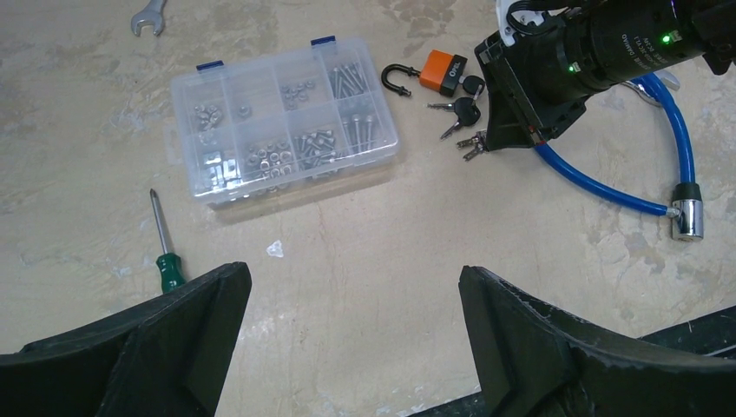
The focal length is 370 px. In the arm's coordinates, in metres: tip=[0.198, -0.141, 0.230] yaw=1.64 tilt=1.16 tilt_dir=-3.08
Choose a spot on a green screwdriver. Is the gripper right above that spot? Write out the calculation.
Green screwdriver: pixel (169, 261)
Going straight down, the gripper lands at: (356, 308)
Offset right in the picture ≈ -0.172 m
Offset up in the picture ≈ 0.039 m
Picture right, in the arm's axes = (cos(yaw), sin(yaw)) = (cos(1.64), sin(1.64)) = (-0.069, 0.998)
Picture up, in the arm's axes = (-sin(yaw), cos(yaw)) = (-0.998, -0.069)
Move = offset right · picture right + offset up · picture up = -0.172 · (-0.069, 0.998) + 0.039 · (-0.998, -0.069) = (-0.027, -0.174) m
Goal = tip + move = (0.198, -0.141) + (-0.027, -0.174) = (0.171, -0.315) m
Distance to move = √((-0.027)² + (-0.174)²) = 0.176 m
Lined up (within 0.02 m)? 0.176 ≥ 0.02, so no
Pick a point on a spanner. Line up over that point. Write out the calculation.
Spanner: pixel (154, 19)
Going straight down, the gripper lands at: (356, 308)
Offset right in the picture ≈ -0.239 m
Offset up in the picture ≈ 0.320 m
Picture right, in the arm's axes = (cos(yaw), sin(yaw)) = (cos(1.64), sin(1.64)) = (-0.069, 0.998)
Picture up, in the arm's axes = (-sin(yaw), cos(yaw)) = (-0.998, -0.069)
Move = offset right · picture right + offset up · picture up = -0.239 · (-0.069, 0.998) + 0.320 · (-0.998, -0.069) = (-0.303, -0.261) m
Goal = tip + move = (0.198, -0.141) + (-0.303, -0.261) = (-0.105, -0.402) m
Distance to move = √((-0.303)² + (-0.261)²) = 0.400 m
Lined up to begin with (within 0.02 m)? 0.400 ≥ 0.02, so no
